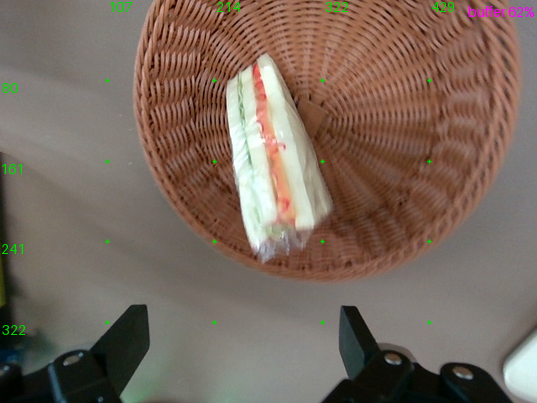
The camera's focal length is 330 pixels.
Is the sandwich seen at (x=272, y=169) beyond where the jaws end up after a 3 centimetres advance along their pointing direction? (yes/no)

yes

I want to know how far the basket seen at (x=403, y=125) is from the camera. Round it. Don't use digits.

twenty-eight centimetres

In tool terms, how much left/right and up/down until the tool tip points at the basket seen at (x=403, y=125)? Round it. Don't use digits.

thirteen centimetres right, then ten centimetres up

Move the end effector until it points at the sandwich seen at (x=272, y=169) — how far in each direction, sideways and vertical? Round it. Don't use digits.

one centimetre right, then seven centimetres up

